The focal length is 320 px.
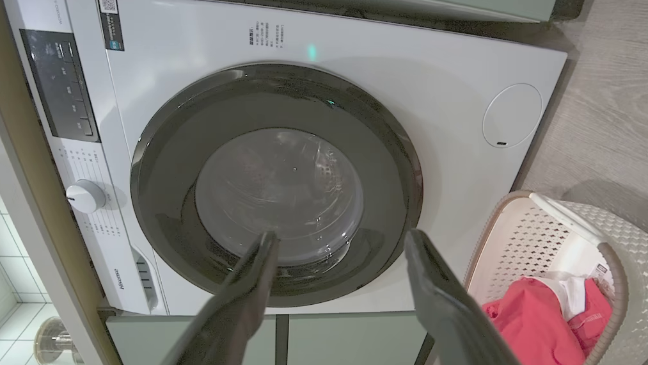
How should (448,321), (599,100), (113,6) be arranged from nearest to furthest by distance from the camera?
(448,321)
(113,6)
(599,100)

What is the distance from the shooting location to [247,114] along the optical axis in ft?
1.507

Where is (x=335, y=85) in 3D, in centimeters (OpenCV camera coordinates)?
(1.6, -13.4, 43.6)

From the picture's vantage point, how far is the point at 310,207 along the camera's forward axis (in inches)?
24.11

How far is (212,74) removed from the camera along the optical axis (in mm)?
425

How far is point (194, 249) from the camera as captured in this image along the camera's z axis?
582 mm

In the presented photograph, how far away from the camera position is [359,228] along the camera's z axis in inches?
23.68

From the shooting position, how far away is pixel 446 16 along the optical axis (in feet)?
1.629

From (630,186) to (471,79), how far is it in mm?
277

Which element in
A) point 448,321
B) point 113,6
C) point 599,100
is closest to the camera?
point 448,321

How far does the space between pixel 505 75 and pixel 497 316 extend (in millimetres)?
389

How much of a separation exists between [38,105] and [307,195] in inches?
17.55

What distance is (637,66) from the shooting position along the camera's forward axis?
0.411 meters

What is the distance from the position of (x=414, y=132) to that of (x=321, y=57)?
0.200m

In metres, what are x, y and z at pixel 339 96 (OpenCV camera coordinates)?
(0.022, -0.121, 0.446)

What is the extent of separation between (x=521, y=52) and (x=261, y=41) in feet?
1.335

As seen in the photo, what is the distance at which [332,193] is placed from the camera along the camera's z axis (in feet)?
1.968

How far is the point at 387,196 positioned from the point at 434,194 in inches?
4.42

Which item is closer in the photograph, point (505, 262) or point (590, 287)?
point (590, 287)

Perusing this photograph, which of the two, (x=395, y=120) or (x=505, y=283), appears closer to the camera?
(x=395, y=120)

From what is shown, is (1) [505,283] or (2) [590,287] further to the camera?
(1) [505,283]

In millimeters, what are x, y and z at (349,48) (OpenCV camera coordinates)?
(38, -194, 456)

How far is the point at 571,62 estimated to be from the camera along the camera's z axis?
1.704ft
